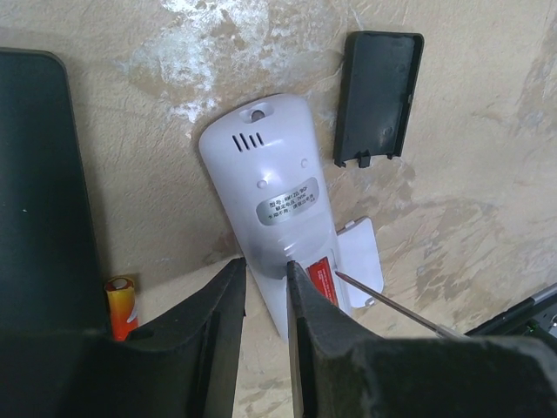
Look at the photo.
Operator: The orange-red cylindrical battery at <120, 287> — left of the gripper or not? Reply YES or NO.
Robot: YES
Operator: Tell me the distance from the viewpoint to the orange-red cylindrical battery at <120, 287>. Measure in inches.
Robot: 5.1 inches
